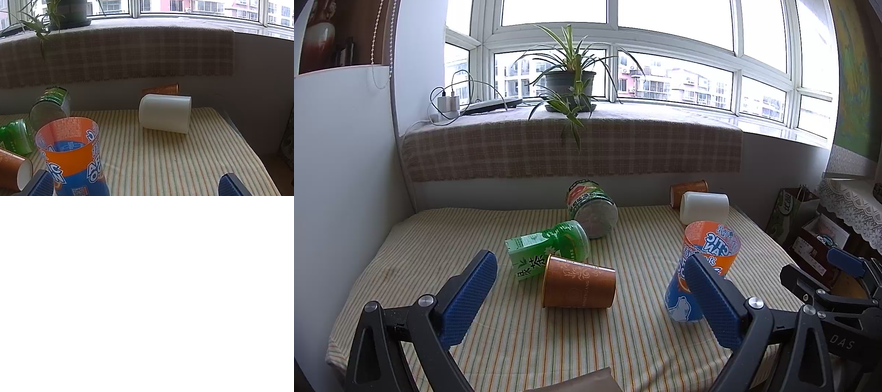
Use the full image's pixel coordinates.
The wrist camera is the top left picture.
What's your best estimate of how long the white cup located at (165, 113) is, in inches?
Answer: 3.9 in
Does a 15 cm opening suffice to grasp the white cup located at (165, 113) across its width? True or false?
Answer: True
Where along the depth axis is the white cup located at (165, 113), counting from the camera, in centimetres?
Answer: 38.9 cm
